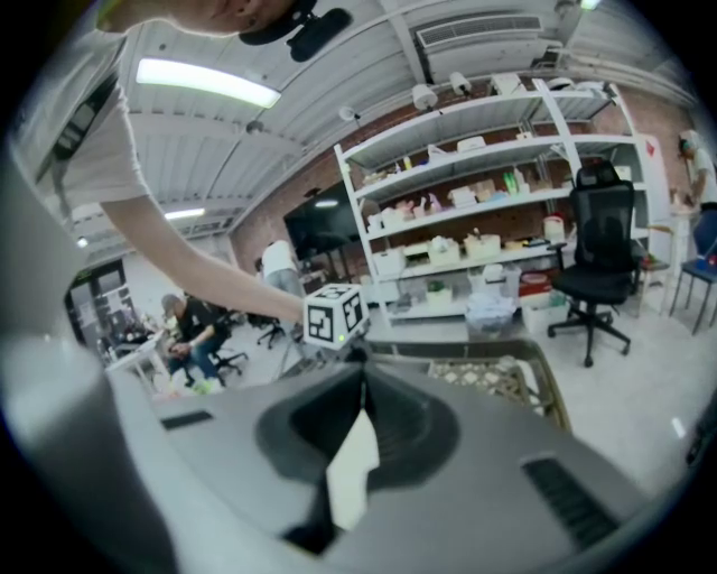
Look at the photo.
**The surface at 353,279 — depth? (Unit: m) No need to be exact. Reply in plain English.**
2.6 meters.

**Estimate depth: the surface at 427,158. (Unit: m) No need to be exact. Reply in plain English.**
Roughly 1.6 meters from the viewpoint.

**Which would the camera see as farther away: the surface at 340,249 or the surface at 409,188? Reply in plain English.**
The more distant is the surface at 340,249.

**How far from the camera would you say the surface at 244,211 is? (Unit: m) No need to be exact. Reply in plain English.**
It's 3.3 meters away.

